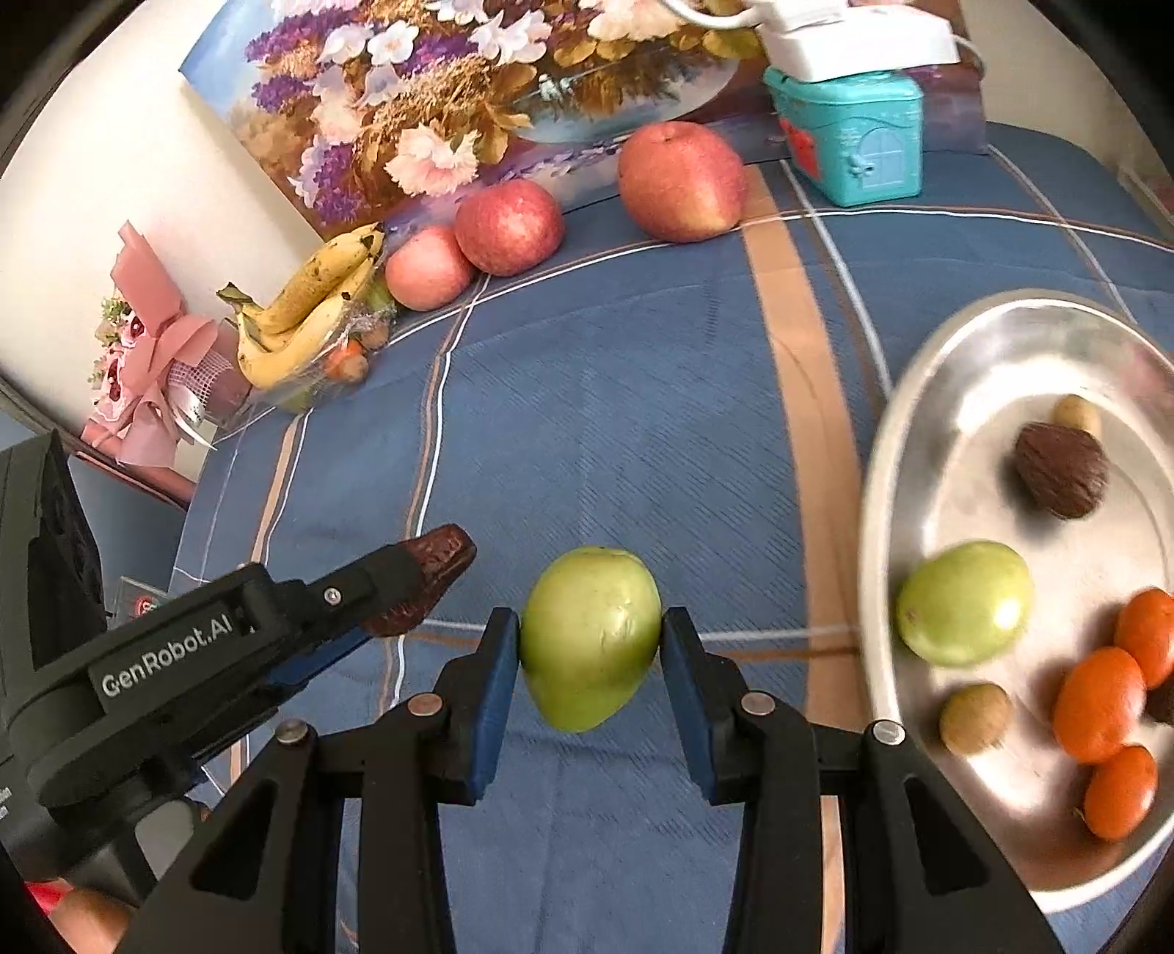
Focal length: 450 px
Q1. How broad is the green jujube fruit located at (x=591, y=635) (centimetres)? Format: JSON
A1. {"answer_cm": 3.5}

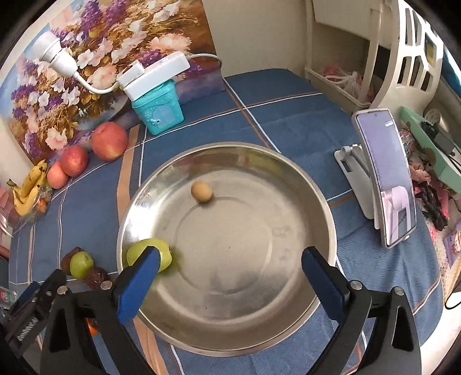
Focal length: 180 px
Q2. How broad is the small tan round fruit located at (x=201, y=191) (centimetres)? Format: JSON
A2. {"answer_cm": 2.9}

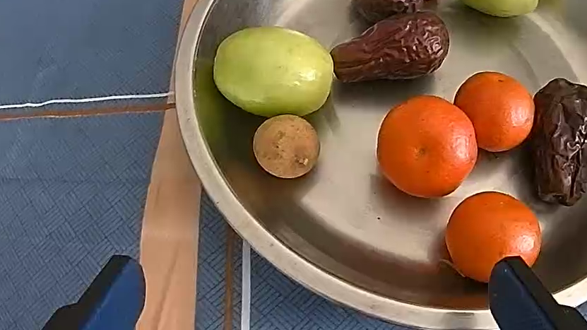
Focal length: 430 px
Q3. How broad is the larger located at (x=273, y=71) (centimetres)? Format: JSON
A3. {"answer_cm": 4.9}

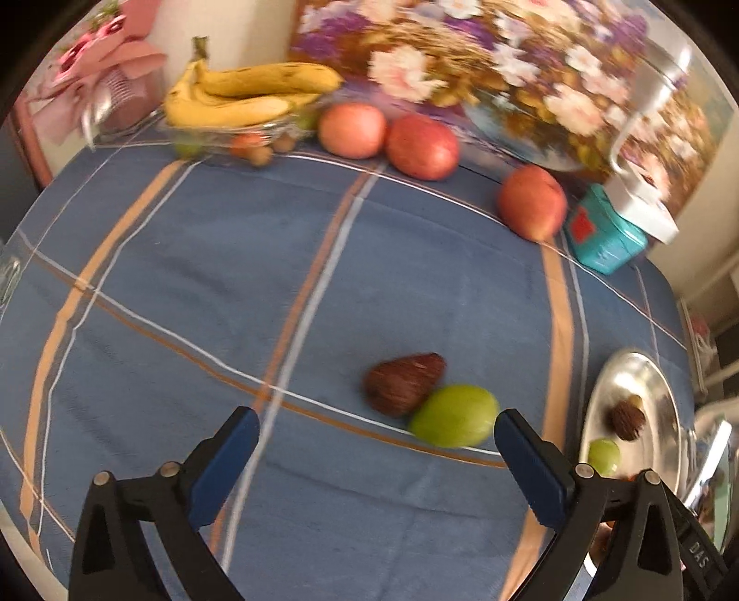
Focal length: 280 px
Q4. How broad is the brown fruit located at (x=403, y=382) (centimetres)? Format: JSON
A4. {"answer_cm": 3.2}

